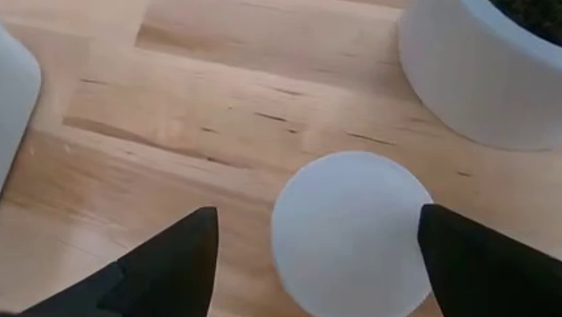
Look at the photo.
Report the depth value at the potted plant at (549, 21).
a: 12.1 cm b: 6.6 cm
a
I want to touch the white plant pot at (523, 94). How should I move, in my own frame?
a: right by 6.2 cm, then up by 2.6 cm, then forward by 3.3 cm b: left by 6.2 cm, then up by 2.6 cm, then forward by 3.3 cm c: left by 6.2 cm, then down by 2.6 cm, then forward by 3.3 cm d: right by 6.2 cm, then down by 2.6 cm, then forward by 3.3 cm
a
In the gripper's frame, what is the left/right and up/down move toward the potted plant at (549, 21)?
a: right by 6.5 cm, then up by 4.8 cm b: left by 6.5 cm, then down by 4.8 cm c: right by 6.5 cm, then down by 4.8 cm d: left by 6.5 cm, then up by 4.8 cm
a
